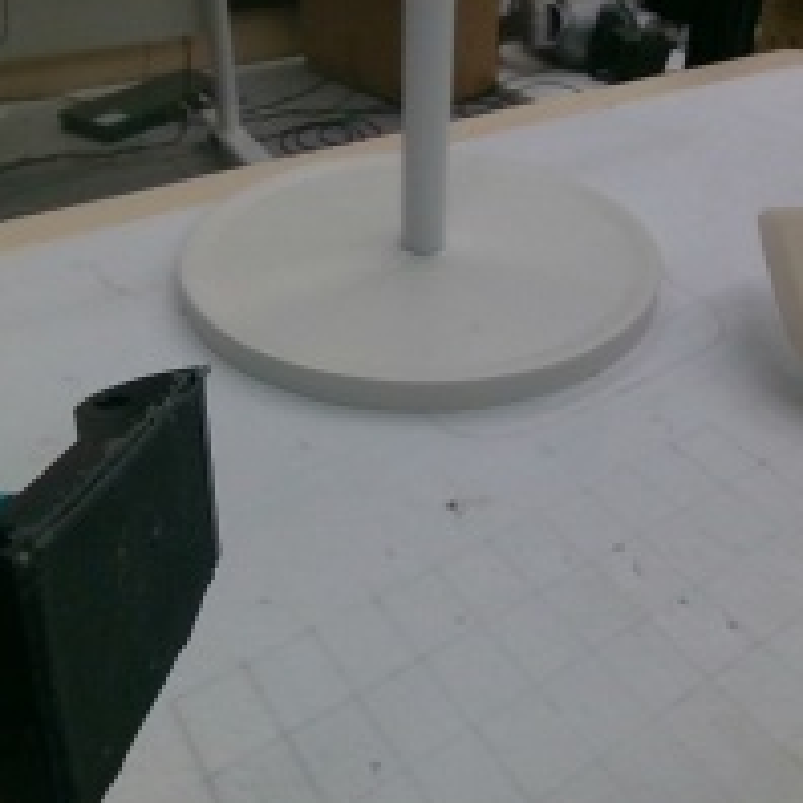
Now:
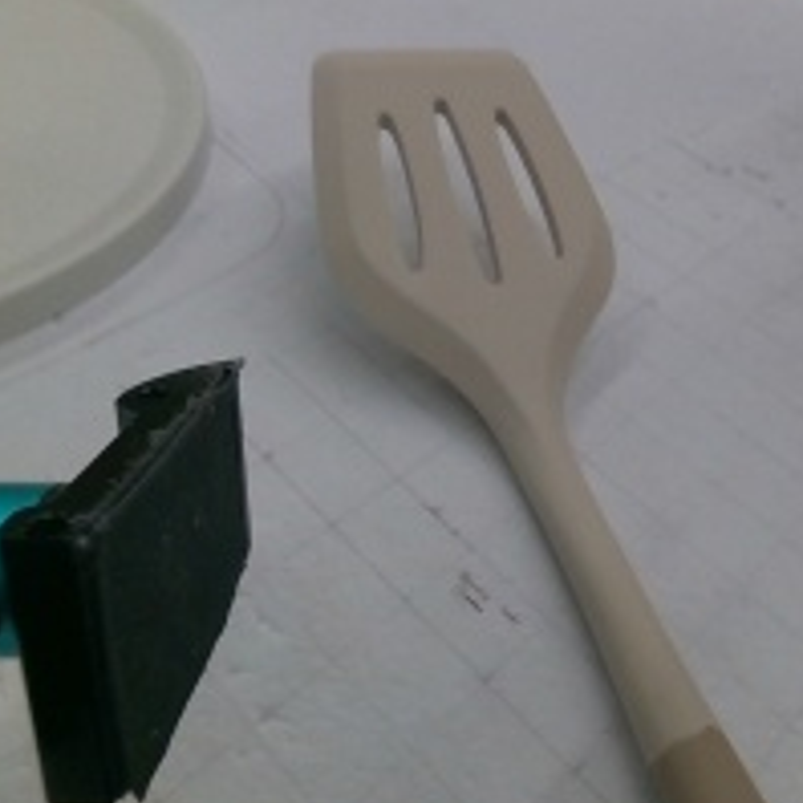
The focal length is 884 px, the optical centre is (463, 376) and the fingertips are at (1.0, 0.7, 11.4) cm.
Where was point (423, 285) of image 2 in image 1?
out of view
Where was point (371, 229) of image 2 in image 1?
out of view
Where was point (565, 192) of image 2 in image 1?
out of view
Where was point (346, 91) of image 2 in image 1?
[787, 232]
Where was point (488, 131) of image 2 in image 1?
out of view
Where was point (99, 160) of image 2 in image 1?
[600, 281]
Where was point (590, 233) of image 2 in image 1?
out of view
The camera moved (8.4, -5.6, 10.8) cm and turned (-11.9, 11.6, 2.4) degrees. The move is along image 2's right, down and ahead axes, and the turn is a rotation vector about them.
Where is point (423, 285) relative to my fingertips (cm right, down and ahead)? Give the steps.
In image 1: out of view, so can't triangulate
Depth by eye ≈ 21.5 cm
Right of the camera = (x − centre x) × depth / focal length = (423 − 463) × 21.5 / 884 = -1.0 cm
Down from the camera = (y − centre y) × depth / focal length = (285 − 376) × 21.5 / 884 = -2.2 cm
From the fingertips = (right, down, depth) − fingertips = (-1.0, -2.2, 21.5) − (1.0, 0.7, 11.4) = (-2.0, -2.9, 10.1) cm
Would closing now pinch that exact spot? no
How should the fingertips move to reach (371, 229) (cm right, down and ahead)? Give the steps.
In image 1: out of view, so can't triangulate
Depth by eye ≈ 21.8 cm
Right of the camera = (x − centre x) × depth / focal length = (371 − 463) × 21.8 / 884 = -2.3 cm
Down from the camera = (y − centre y) × depth / focal length = (229 − 376) × 21.8 / 884 = -3.6 cm
From the fingertips = (right, down, depth) − fingertips = (-2.3, -3.6, 21.8) − (1.0, 0.7, 11.4) = (-3.3, -4.3, 10.4) cm
Would closing now pinch that exact spot? no
